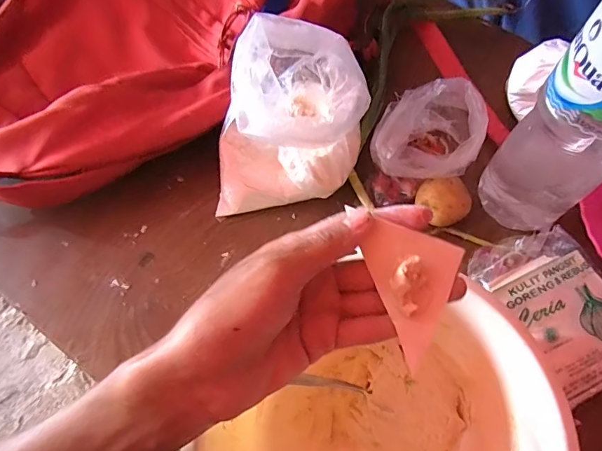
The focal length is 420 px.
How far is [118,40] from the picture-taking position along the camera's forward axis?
19.65 inches

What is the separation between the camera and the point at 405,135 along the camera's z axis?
38.5cm

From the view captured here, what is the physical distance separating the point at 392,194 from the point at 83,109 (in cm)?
30.6

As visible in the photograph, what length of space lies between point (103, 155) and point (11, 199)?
0.304ft

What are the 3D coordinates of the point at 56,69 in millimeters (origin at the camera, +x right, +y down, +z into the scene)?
(-267, -170, 474)

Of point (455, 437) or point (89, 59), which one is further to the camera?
point (89, 59)

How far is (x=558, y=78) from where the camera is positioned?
0.929 feet

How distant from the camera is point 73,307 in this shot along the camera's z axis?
0.400 metres

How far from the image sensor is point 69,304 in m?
0.401

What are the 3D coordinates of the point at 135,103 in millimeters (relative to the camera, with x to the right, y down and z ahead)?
(-158, -116, 412)

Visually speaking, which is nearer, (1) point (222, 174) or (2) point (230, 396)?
(2) point (230, 396)

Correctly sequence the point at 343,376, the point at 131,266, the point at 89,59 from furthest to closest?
the point at 89,59, the point at 131,266, the point at 343,376

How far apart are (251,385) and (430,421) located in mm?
197

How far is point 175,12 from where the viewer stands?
20.09 inches

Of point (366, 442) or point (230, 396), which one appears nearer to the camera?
point (230, 396)

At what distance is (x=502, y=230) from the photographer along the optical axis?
1.359 feet

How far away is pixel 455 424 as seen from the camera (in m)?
0.343

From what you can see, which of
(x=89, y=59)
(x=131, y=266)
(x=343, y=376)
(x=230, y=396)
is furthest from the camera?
(x=89, y=59)

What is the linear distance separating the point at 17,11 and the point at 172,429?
1.668 feet

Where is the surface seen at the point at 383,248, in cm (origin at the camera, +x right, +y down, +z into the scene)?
(4.5, 1.2, 22.3)

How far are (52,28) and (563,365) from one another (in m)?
0.620

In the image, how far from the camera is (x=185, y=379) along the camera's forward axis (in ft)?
0.635

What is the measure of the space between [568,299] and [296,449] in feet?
0.852
